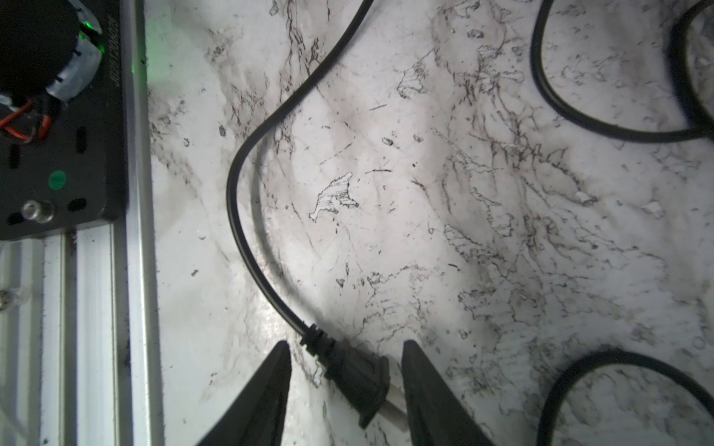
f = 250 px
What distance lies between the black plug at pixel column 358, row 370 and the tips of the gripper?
1.5 cm
